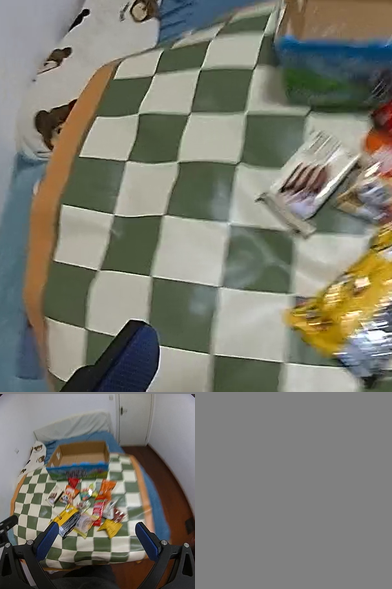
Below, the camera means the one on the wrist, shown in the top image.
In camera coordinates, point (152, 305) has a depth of 453 millimeters.
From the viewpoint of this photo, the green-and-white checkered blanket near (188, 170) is 515 millimeters away.
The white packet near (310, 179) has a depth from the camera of 440 millimeters.
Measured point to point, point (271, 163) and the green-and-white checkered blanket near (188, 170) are 109 millimeters apart.
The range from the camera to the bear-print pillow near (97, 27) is 1327 millimeters.
